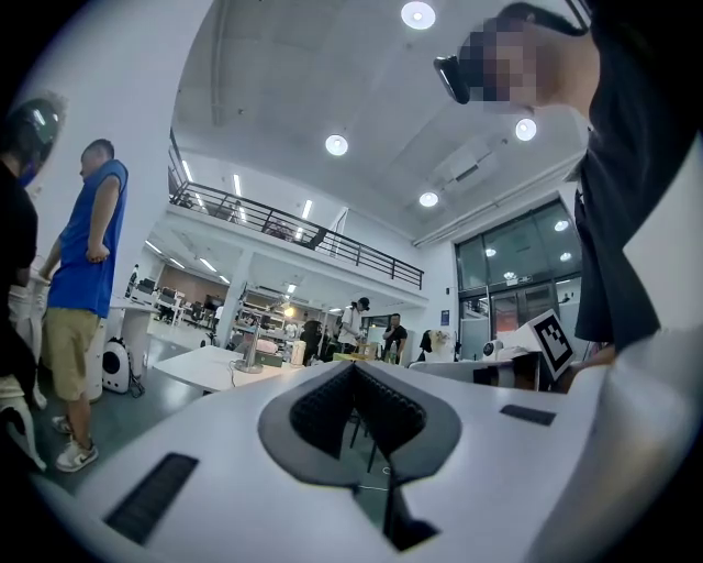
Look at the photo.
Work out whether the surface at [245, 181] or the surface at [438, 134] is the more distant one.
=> The surface at [245, 181]
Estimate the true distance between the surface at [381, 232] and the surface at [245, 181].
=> Around 5.35 meters
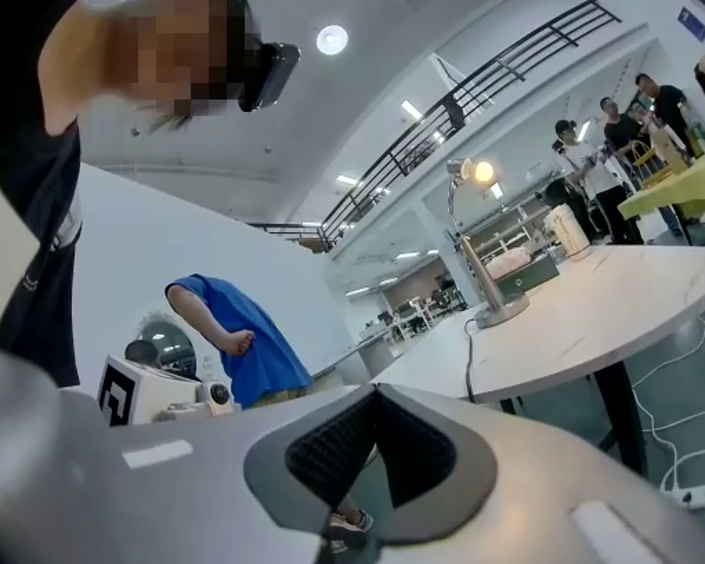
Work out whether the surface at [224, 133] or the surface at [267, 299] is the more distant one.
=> The surface at [224, 133]
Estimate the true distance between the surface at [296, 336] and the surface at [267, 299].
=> Around 0.45 meters
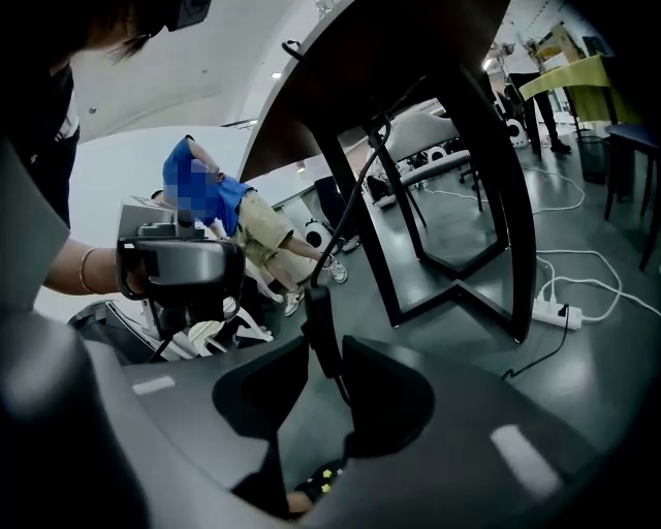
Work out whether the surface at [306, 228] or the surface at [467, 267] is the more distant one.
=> The surface at [306, 228]
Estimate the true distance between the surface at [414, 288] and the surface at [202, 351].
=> Around 1.22 meters
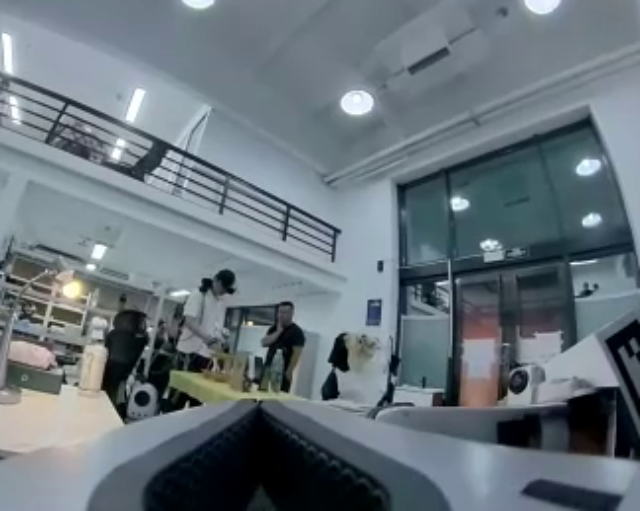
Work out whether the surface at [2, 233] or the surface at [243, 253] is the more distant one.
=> The surface at [243, 253]
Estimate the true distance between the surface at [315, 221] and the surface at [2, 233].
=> Around 4.85 meters
